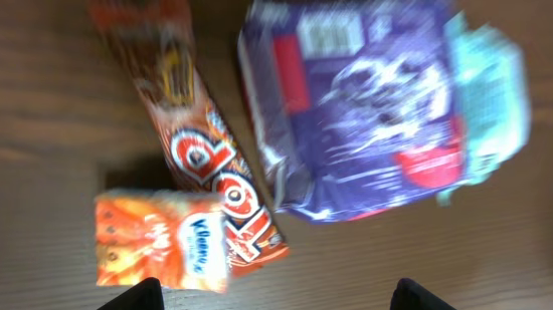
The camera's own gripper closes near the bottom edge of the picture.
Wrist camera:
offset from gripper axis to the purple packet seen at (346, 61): 37 mm right / 54 mm up
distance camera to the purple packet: 169 mm
